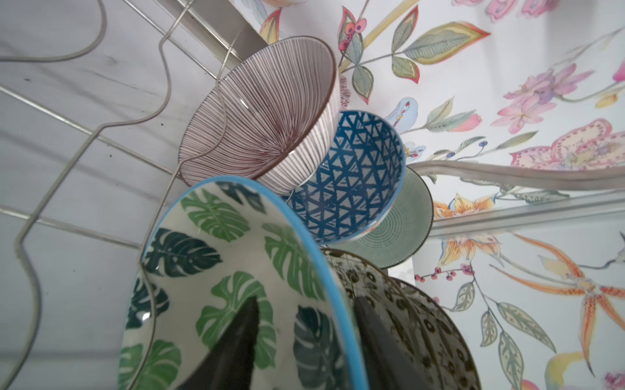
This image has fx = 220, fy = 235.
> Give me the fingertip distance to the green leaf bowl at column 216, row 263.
50 millimetres in a straight line.
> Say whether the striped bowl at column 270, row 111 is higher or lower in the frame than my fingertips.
In the frame, the striped bowl at column 270, row 111 appears higher than the fingertips.
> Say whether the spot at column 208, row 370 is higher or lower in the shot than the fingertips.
The spot at column 208, row 370 is lower in the shot.
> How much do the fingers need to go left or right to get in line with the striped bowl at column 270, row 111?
Around 25 millimetres to the left.
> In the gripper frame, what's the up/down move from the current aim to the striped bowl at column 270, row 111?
Just 57 millimetres up.
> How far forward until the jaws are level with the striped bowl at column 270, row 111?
Around 120 millimetres forward.
